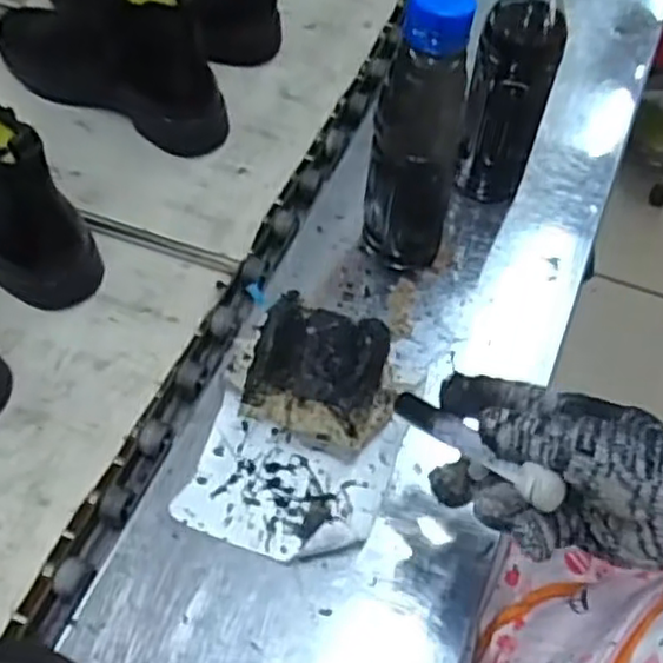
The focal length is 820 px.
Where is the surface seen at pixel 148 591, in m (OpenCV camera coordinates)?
(-0.113, 0.162, 0.506)

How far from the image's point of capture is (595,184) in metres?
0.711

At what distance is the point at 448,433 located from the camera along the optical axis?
468 millimetres

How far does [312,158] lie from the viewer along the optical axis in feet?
2.427

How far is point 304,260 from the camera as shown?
2.136 ft

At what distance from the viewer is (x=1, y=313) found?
0.653m

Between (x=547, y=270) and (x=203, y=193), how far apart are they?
0.304m

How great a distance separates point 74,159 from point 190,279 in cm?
16.9

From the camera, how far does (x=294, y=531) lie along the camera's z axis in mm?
529

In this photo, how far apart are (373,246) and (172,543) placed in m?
0.269

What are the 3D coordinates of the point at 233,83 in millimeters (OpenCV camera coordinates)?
(-93, -238, 805)

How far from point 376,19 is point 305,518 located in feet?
1.831

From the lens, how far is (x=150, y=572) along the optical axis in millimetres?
513

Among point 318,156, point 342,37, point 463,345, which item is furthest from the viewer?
point 342,37

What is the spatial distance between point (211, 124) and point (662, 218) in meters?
1.207

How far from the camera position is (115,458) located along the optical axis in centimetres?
57.7

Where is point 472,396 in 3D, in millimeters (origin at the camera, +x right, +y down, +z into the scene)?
(84, 39, 480)

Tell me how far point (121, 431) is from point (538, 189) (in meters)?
0.398

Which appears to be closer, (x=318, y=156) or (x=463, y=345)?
(x=463, y=345)

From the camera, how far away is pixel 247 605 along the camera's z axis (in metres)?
0.503

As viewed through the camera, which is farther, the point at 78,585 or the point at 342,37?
the point at 342,37

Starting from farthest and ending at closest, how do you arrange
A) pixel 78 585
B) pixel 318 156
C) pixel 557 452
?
pixel 318 156, pixel 78 585, pixel 557 452

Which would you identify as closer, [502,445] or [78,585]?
[502,445]
